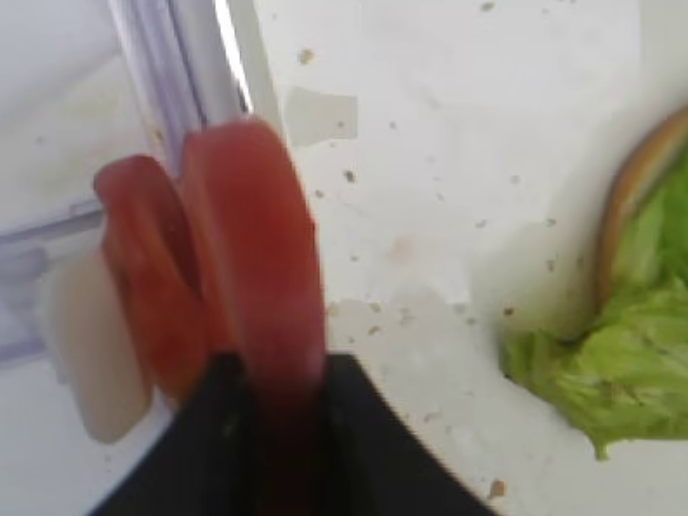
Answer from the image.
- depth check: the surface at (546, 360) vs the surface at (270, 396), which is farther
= surface at (546, 360)
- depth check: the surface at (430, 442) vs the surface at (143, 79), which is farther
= surface at (430, 442)
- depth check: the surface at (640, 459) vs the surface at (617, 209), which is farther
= surface at (640, 459)
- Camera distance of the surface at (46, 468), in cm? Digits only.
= 23.2
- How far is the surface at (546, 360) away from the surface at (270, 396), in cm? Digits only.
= 12.9
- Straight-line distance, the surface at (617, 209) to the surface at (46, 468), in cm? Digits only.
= 16.7
